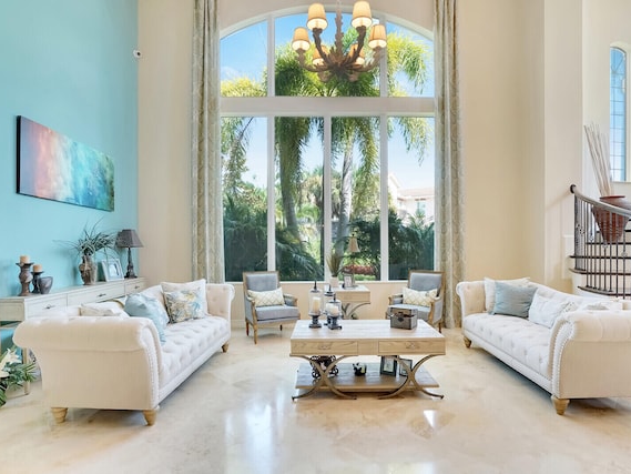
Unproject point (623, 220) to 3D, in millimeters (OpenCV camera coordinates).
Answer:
(3963, -214, 5040)

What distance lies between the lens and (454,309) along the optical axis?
240 inches

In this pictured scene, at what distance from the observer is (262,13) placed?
643 cm

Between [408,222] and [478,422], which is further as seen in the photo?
[408,222]

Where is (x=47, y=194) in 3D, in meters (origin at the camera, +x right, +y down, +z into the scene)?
(-2.82, -0.44, 4.29)

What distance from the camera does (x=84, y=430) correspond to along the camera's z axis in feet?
9.63

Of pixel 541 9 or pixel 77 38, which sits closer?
pixel 77 38

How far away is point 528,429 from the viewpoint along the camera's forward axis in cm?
282

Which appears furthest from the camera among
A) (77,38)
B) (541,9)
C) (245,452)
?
(541,9)

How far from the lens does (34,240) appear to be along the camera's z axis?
4149 mm

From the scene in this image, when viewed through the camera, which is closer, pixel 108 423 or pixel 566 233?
pixel 108 423

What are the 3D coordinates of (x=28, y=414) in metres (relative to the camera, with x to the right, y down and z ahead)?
(-2.25, 1.39, 3.20)

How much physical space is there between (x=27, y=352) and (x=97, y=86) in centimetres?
340

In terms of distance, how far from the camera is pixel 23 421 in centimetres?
308

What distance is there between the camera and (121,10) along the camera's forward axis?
230 inches

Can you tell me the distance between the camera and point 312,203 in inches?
256

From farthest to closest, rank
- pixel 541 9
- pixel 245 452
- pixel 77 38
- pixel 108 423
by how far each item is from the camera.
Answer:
pixel 541 9
pixel 77 38
pixel 108 423
pixel 245 452

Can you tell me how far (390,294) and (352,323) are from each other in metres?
2.55

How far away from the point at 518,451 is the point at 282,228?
465 cm

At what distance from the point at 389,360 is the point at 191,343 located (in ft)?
6.05

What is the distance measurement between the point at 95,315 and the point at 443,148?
17.0ft

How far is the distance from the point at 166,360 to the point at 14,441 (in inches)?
41.2

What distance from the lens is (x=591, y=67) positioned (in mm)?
6359
